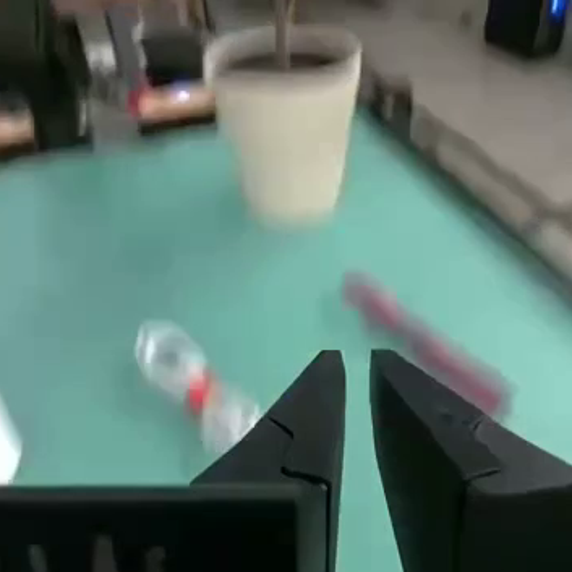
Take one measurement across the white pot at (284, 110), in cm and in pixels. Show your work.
Actual span ≈ 11.1 cm
Opposite edges: (219, 124), (349, 124)
Span in the image = 349 - 219 = 130 px
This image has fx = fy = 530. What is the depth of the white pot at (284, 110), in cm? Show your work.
Distance from the camera = focal length × actual span / span in the image = 530 × 11.1 / 130 = 45.3 cm
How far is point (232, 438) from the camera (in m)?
0.312
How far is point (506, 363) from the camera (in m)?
0.371
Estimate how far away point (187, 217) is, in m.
0.511
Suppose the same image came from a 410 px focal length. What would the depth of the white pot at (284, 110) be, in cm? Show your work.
Distance from the camera = focal length × actual span / span in the image = 410 × 11.1 / 130 = 35.0 cm
